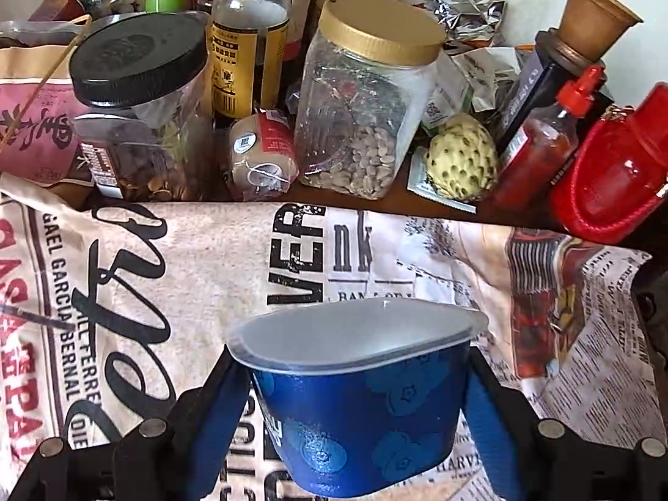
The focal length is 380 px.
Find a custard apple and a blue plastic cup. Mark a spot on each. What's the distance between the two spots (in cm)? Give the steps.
Custard apple: at (459, 158), depth ≈ 31.1 cm
Blue plastic cup: at (361, 415), depth ≈ 8.9 cm
Gap in the image plane ≈ 15.6 cm
Depth gap = 31.1 - 8.9 = 22.2 cm
Total distance = √(gap in the image plane² + depth gap²) = √(15.6² + 22.2²) = 27.1 cm
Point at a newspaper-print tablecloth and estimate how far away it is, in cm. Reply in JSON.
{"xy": [168, 262], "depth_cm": 25.9}
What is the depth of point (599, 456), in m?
0.065
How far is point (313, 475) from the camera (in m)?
0.093
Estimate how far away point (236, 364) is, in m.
0.103
